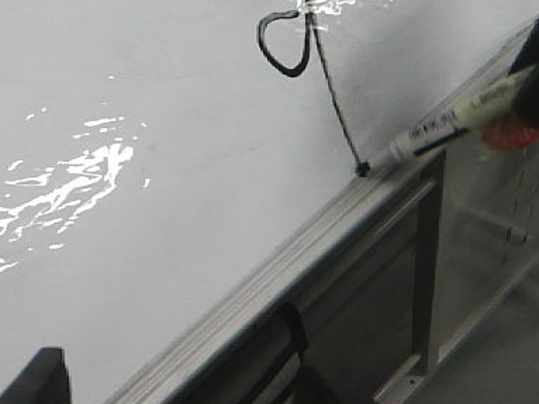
How do I reposition the tool tip sideways and up or down so it's aimed at the marker at pixel <484, 106> in centimetres? Round it.
Answer: Slide 14 centimetres right and 0 centimetres up.
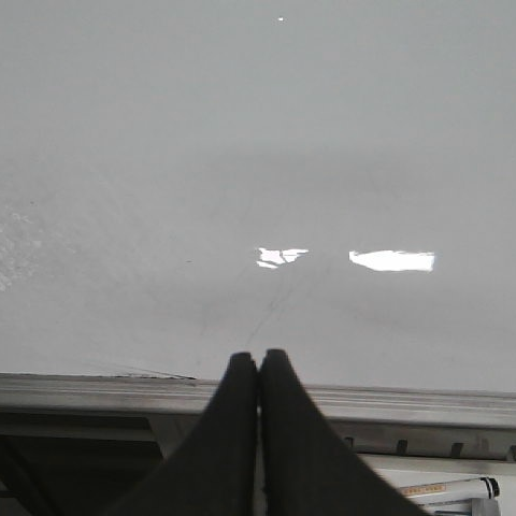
How do I reposition the tool tip sideways and up or down so it's aimed at the white marker in centimetres? Round it.
Answer: Slide 16 centimetres right and 24 centimetres down.
